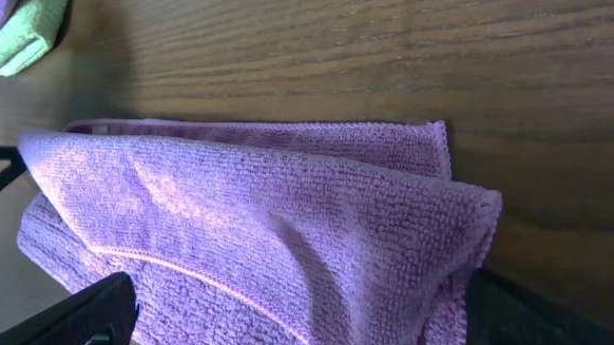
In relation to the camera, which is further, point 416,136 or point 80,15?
point 80,15

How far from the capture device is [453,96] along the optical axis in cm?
12.2

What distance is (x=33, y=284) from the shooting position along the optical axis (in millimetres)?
266

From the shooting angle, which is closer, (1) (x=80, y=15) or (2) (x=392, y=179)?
(2) (x=392, y=179)

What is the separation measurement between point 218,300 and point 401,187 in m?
0.088

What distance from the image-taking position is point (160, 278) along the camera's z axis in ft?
0.524

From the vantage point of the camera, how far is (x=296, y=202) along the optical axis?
115 millimetres

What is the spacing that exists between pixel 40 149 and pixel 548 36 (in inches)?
10.62

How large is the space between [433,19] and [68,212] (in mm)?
218

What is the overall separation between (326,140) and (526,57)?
7.4 cm

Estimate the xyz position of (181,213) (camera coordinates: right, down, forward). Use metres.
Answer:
(-0.056, 0.019, 0.152)

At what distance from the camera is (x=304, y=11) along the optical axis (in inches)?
6.53

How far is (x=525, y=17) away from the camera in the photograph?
4.48 inches

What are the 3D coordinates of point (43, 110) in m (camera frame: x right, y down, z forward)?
(-0.258, -0.061, 0.323)

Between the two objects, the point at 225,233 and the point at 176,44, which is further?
the point at 176,44

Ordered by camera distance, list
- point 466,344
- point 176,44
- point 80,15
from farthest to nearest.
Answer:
point 80,15 > point 176,44 > point 466,344

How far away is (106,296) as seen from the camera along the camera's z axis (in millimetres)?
82

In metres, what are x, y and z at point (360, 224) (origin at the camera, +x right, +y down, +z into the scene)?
(0.016, 0.015, 0.103)

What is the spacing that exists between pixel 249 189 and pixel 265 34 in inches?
3.71

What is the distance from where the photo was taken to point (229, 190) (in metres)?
0.130

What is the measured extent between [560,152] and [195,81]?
0.179m

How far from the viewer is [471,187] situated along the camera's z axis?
0.303 ft

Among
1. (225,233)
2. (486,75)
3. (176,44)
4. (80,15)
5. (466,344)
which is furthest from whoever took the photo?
(80,15)
